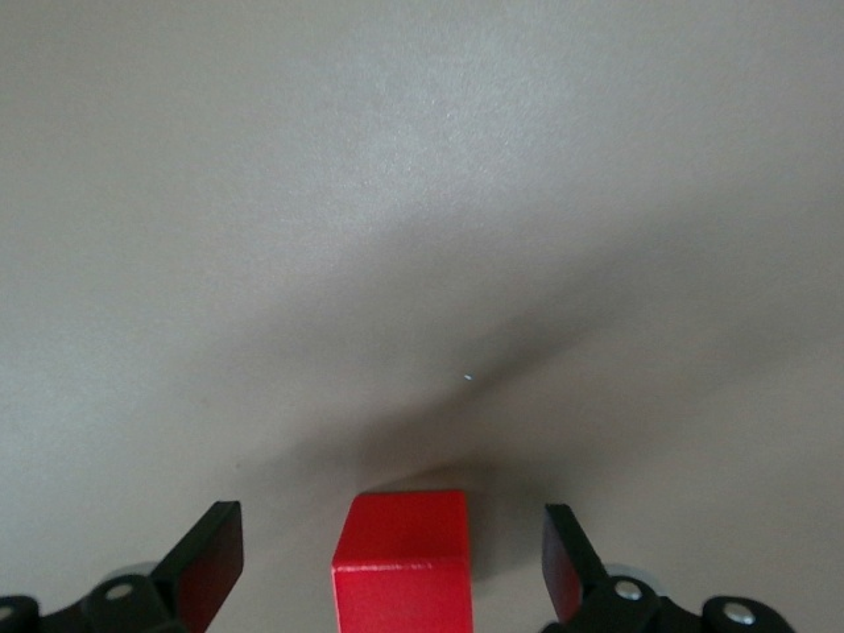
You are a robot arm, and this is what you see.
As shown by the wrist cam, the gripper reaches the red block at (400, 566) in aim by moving down.
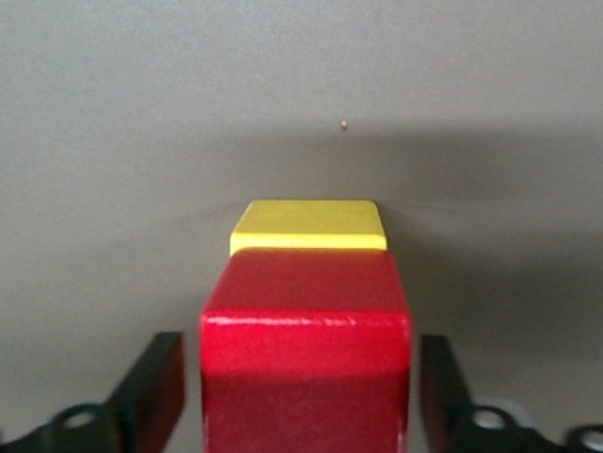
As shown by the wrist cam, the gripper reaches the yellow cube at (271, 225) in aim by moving up.
